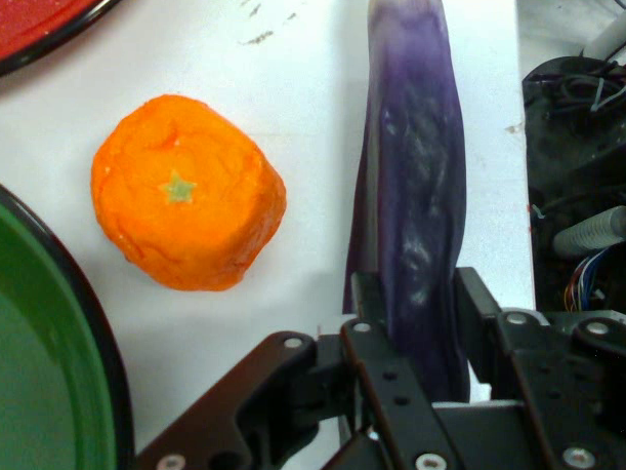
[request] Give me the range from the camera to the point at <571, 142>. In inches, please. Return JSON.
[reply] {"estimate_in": 25.1}
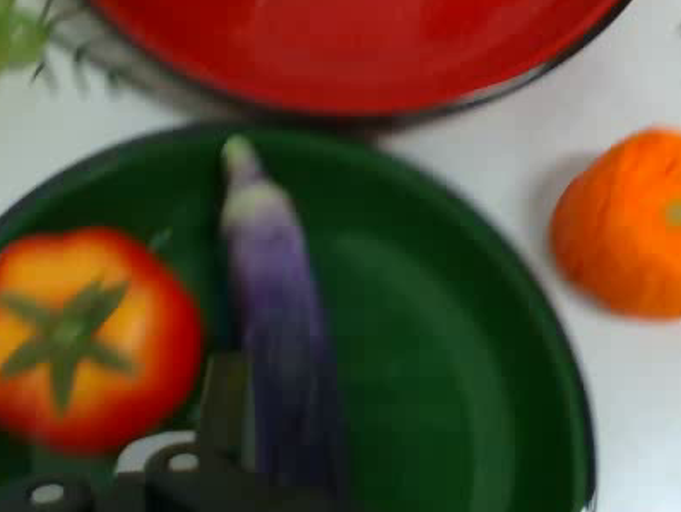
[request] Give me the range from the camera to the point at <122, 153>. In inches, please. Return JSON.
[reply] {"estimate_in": 13.3}
